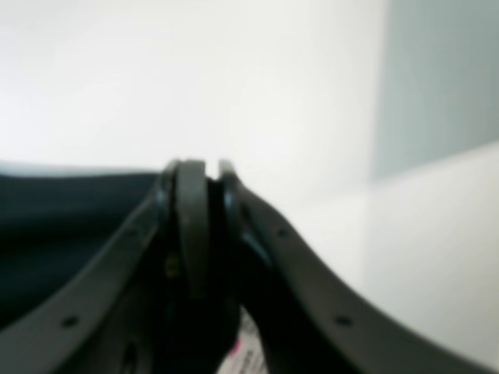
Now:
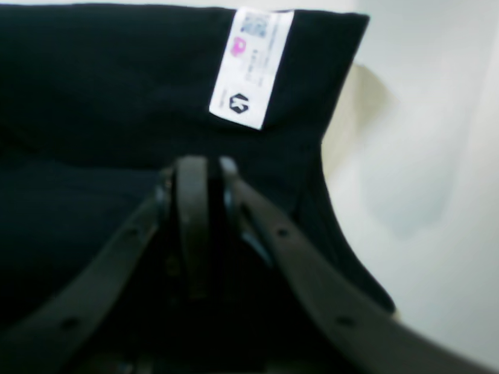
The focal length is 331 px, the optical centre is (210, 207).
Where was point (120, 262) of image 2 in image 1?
on the gripper
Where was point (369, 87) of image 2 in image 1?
hidden
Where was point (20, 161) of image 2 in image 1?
out of view
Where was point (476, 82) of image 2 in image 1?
[497, 348]
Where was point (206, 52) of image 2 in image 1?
[179, 354]
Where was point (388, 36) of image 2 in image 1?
[403, 286]
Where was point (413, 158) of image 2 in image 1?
out of view
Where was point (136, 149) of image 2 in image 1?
out of view
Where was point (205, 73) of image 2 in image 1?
out of view
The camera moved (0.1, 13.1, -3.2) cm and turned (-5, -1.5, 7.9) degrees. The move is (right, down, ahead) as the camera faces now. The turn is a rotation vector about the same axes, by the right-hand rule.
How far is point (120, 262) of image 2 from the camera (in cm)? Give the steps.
Match in image 1: it moves with the camera, so can't triangulate
Depth by eye ≈ 7.3 cm
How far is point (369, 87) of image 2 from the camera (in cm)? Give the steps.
Match in image 1: hidden, so can't triangulate
Depth by eye ≈ 21.9 cm
